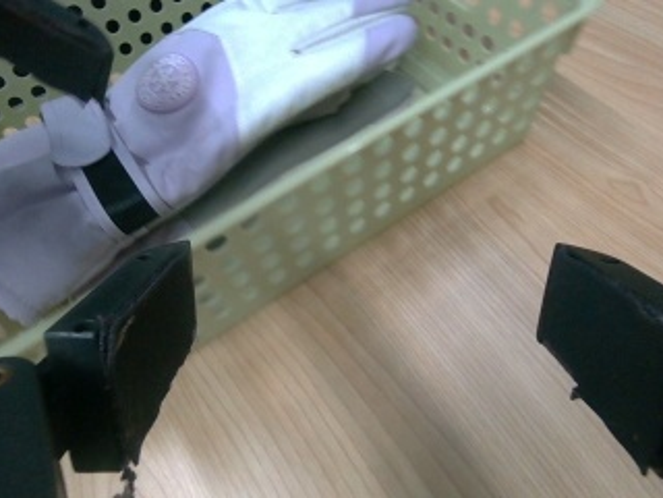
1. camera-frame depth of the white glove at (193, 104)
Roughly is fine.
~8 inches
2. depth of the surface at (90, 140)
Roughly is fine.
~8 inches
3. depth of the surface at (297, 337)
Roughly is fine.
~8 inches
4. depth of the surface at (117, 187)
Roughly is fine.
~7 inches
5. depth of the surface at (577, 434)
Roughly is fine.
~7 inches
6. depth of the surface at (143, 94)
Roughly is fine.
~8 inches
